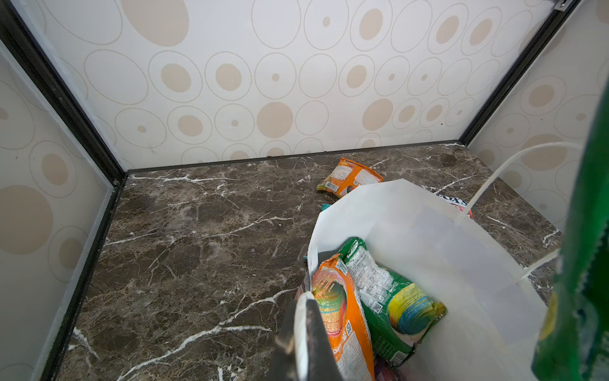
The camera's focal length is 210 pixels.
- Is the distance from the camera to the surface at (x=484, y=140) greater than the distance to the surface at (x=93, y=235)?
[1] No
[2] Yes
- 2
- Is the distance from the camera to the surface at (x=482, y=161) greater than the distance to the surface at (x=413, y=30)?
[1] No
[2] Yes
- 2
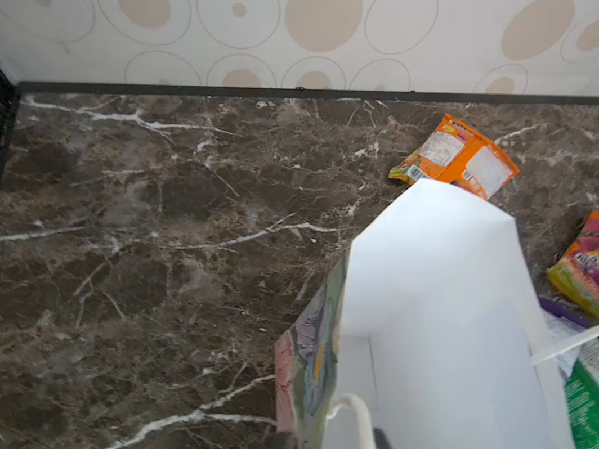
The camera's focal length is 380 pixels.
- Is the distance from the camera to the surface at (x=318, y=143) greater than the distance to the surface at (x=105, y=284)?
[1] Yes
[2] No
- 1
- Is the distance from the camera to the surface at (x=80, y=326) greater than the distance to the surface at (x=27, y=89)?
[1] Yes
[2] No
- 2
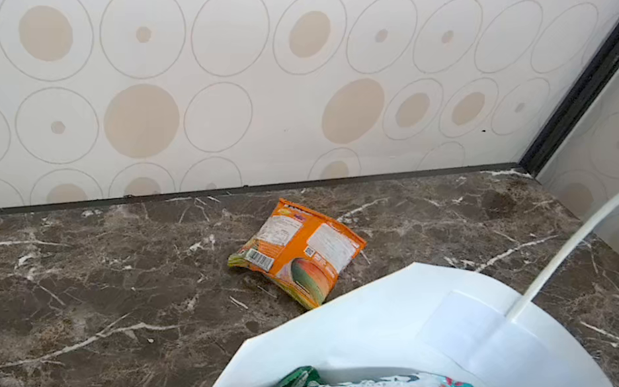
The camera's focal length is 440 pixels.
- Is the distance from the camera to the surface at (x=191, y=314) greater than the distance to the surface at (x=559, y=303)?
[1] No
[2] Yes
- 1
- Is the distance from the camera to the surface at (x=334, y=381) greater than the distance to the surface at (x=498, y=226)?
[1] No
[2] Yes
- 1
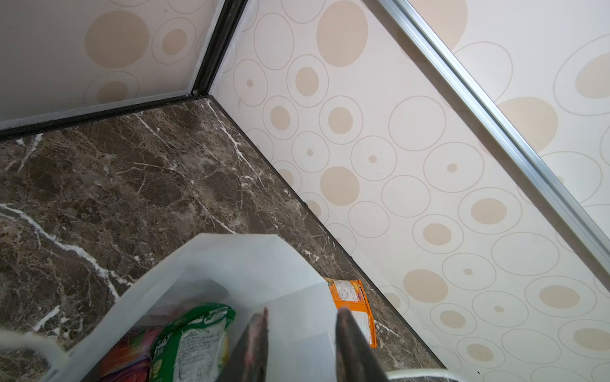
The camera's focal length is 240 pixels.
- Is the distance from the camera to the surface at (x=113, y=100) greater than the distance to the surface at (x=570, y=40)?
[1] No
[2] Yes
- 2
